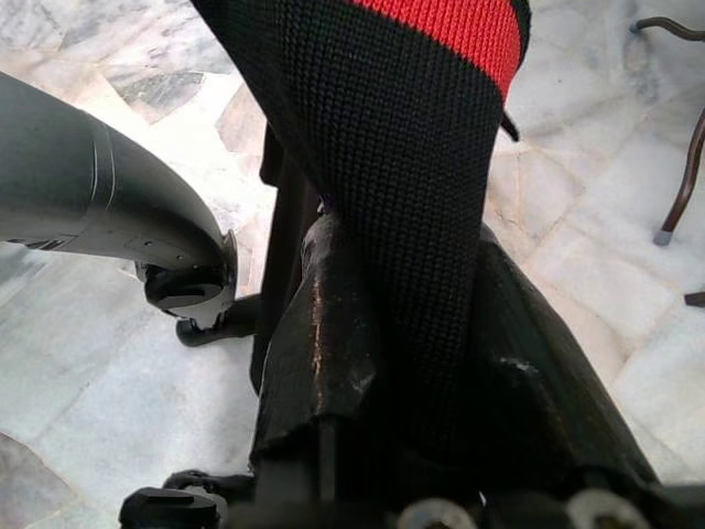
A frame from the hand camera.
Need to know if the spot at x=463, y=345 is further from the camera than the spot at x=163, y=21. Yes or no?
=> no
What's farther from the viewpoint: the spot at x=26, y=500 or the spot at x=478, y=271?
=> the spot at x=26, y=500
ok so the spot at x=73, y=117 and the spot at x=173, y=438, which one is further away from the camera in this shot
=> the spot at x=173, y=438
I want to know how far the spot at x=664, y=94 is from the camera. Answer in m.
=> approximately 0.924 m
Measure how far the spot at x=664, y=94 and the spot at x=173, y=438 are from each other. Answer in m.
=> approximately 1.136 m
